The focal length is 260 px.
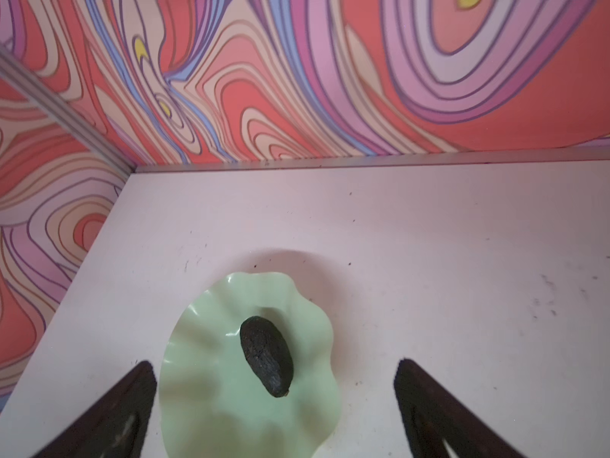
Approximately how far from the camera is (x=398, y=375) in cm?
9.9

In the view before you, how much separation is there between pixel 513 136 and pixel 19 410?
0.927m

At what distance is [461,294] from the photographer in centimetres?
33.1

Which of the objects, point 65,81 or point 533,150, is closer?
point 533,150

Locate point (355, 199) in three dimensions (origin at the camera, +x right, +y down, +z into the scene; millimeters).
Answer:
(78, -45, 428)

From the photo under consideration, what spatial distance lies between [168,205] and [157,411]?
37.2cm

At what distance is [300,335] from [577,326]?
11.06 inches

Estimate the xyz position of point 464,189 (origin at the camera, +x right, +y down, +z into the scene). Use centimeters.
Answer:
(21.8, -5.2, 38.8)

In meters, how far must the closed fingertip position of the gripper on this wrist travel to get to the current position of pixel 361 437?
0.265

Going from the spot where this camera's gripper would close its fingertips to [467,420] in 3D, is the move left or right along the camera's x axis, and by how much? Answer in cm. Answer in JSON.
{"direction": "right", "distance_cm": 5.4}

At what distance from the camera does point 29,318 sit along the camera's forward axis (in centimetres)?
49.7

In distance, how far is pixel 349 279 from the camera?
1.215 feet

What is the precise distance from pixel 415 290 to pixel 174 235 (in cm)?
44.3

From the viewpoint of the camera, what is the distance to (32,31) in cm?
39.1

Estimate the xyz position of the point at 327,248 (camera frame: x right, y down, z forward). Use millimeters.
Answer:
(31, 28, 400)

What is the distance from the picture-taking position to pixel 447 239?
0.364 m

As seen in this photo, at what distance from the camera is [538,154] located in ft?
1.276

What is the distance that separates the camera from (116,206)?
59.8 centimetres

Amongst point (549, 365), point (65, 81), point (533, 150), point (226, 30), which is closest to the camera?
point (549, 365)

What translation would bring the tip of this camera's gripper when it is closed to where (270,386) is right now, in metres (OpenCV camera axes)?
(-0.028, 0.120, 0.201)

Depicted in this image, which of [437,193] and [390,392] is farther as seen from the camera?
[437,193]

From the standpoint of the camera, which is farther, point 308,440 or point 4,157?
point 4,157

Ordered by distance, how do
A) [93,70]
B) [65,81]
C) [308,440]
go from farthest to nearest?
1. [65,81]
2. [93,70]
3. [308,440]

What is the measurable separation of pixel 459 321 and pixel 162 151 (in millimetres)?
669

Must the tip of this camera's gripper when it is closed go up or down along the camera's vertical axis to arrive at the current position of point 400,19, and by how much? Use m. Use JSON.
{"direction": "up", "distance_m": 0.276}

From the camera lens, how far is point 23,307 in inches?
19.18

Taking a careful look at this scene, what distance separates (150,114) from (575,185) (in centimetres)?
69.8
